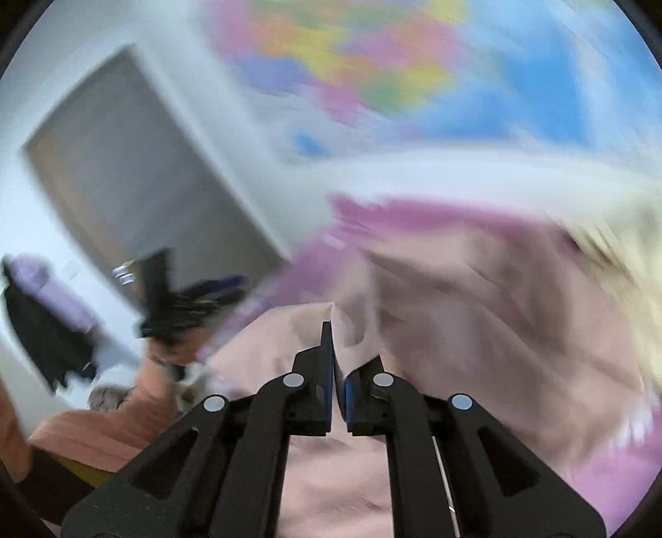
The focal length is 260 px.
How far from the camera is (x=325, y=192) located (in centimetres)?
66.5

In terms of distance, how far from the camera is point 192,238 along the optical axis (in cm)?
119.4

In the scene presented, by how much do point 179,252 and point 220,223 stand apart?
275 millimetres

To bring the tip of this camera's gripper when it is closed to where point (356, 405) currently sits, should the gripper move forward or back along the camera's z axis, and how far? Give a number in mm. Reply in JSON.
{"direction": "back", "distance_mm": 56}

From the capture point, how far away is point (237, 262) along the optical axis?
1361 millimetres

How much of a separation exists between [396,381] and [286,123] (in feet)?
1.972

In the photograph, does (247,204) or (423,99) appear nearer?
(423,99)

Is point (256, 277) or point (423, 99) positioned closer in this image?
point (423, 99)

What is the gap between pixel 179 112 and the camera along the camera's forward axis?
0.950m

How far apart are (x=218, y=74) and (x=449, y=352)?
2.705ft

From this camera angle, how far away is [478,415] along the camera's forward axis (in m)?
0.057

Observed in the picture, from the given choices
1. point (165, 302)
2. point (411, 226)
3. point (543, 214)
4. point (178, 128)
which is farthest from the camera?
point (178, 128)

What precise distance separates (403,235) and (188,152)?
1182 mm

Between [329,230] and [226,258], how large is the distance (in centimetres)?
89.9

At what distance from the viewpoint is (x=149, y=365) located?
30.3 centimetres

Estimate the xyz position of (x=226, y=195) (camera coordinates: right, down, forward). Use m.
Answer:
(-0.559, -0.404, 1.226)

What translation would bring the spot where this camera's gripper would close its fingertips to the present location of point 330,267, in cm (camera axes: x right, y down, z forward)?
(-0.3, -4.6, 39.7)

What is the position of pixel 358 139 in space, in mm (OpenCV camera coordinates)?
(49, -238, 413)

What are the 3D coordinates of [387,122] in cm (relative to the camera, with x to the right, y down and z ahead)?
(8.6, -22.9, 33.7)

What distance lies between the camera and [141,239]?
1.061 metres

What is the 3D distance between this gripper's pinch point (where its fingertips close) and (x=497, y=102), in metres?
0.294

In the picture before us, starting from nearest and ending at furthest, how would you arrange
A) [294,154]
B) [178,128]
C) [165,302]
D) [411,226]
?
[165,302] < [411,226] < [294,154] < [178,128]

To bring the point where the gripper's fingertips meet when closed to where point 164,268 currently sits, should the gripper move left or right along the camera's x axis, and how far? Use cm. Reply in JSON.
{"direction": "left", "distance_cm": 24.5}

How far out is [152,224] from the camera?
1.074m

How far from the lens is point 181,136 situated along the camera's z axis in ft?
3.314

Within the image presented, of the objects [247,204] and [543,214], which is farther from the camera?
[247,204]

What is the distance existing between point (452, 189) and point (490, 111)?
0.154m
